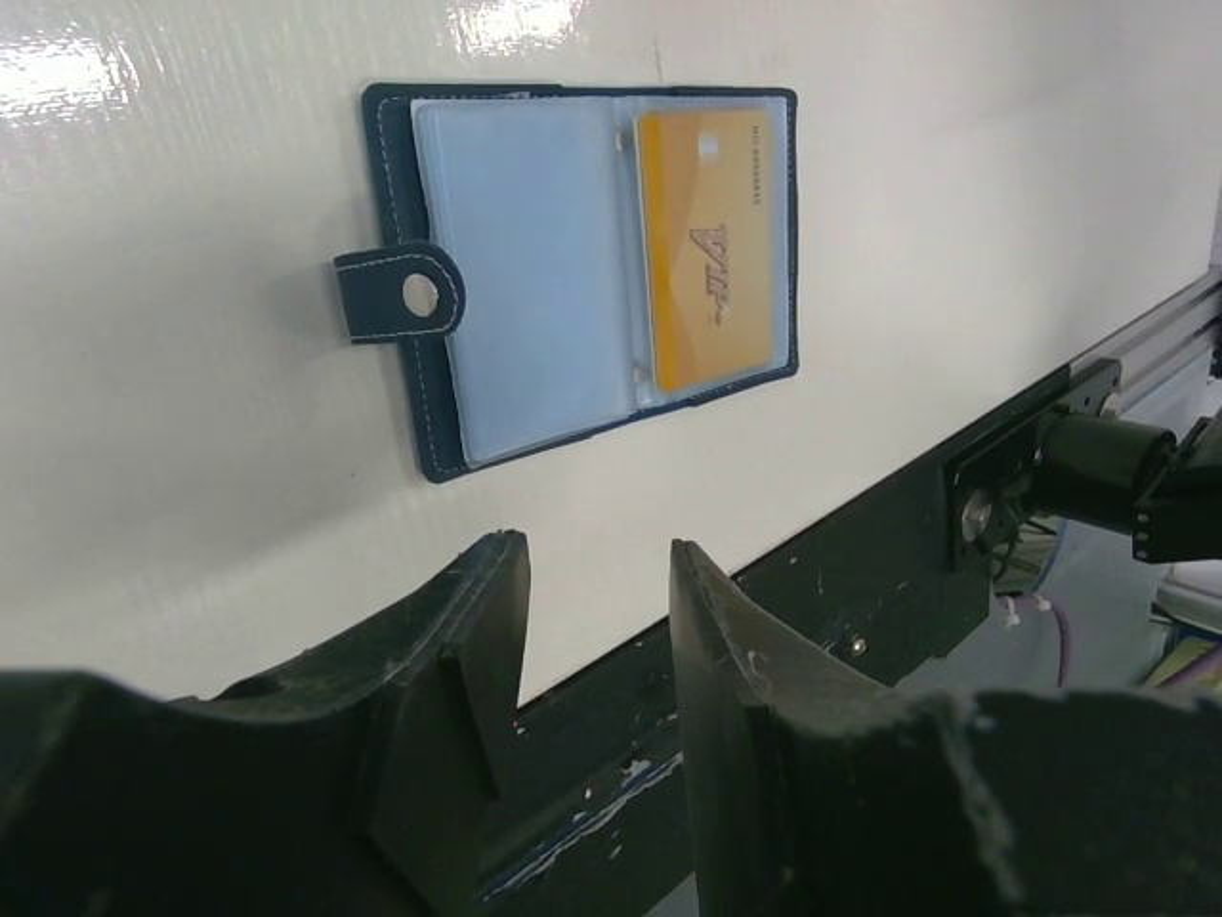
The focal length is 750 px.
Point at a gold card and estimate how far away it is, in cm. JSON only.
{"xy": [707, 157], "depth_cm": 23.8}
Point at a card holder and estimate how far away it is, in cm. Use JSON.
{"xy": [596, 310], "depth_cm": 22.8}
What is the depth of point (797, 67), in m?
0.263
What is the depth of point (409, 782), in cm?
7.1
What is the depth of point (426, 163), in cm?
18.5
